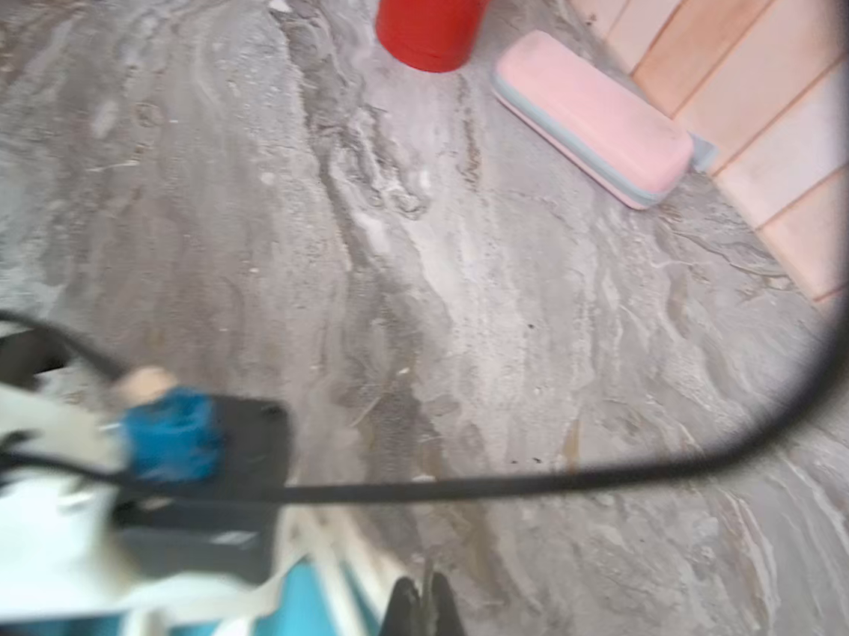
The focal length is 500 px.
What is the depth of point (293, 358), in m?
0.296
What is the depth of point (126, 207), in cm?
31.2
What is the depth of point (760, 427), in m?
0.353
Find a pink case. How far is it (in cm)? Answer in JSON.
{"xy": [600, 124], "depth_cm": 39.7}
